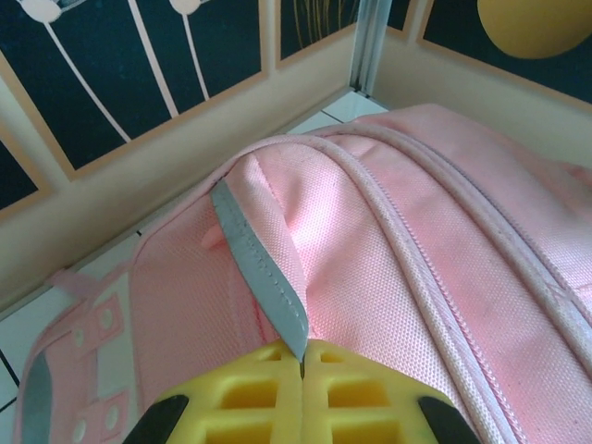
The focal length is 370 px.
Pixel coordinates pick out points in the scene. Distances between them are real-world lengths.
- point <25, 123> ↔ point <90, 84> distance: 2.9 inches
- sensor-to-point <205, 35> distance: 18.1 inches
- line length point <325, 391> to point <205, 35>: 19.4 inches
